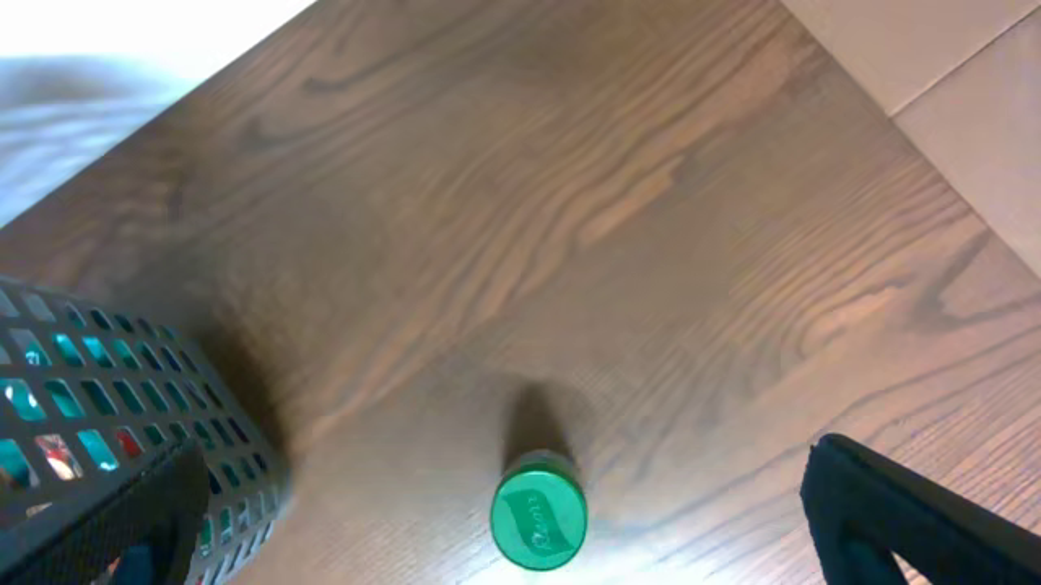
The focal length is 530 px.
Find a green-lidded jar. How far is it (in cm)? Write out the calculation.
Location: (540, 512)
Edges: (492, 510), (586, 510)
Span in the image = 586 - 492 = 94 px
Actual span: about 6.3 cm
Distance = focal length * actual span / span in the image = 530 * 6.3 / 94 = 35.5 cm
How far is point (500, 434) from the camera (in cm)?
44.3
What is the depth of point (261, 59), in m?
0.508
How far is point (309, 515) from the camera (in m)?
0.449
